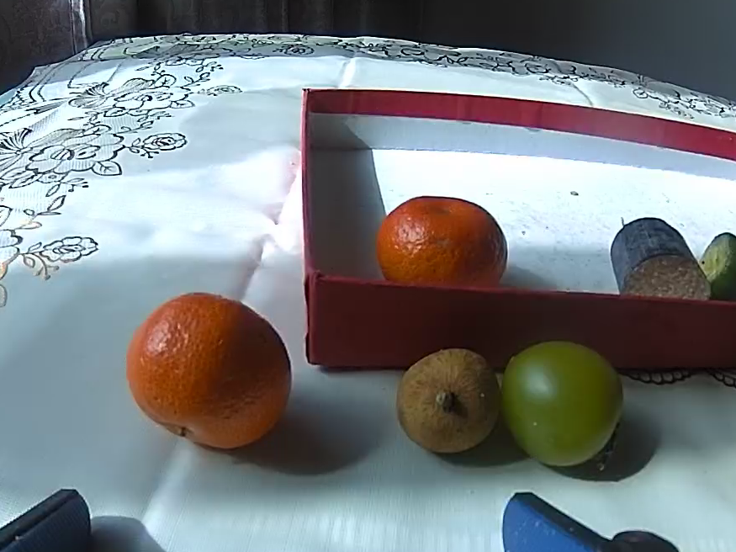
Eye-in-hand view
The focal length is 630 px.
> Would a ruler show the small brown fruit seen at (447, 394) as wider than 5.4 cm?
No.
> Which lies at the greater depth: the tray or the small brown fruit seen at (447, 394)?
The tray.
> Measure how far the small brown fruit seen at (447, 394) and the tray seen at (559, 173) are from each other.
21.7 cm.
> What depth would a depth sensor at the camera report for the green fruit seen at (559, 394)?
15.3 cm.
